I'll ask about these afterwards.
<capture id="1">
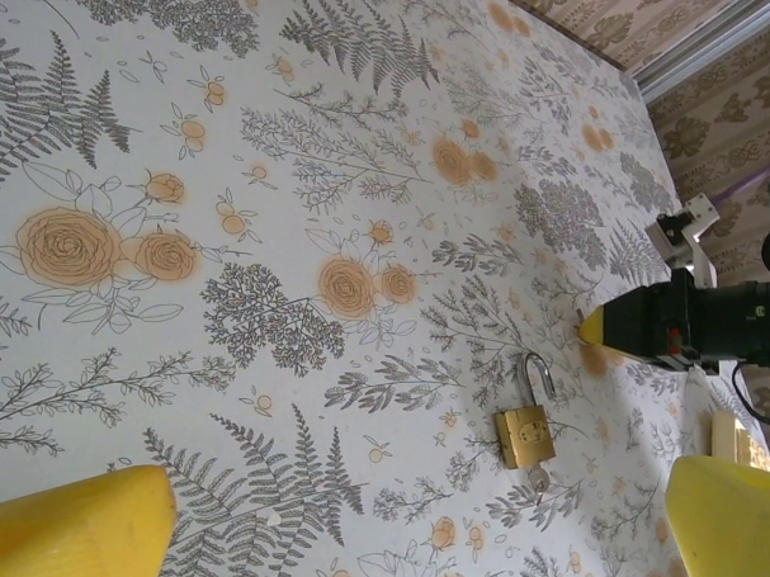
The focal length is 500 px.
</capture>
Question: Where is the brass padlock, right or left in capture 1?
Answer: Right.

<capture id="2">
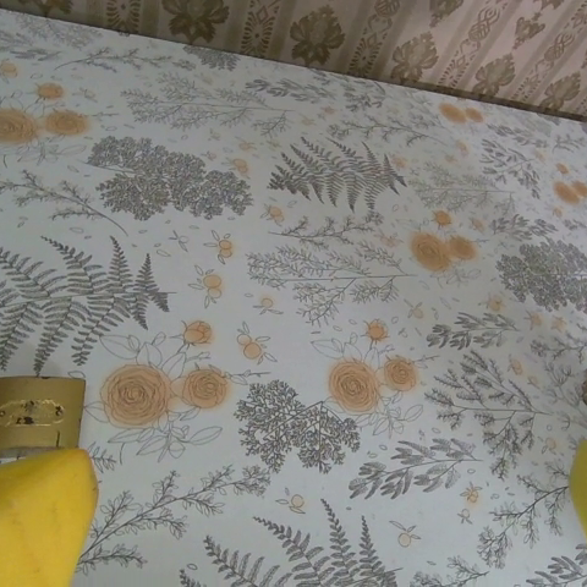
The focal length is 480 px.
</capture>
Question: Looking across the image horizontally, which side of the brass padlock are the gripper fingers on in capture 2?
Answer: Right.

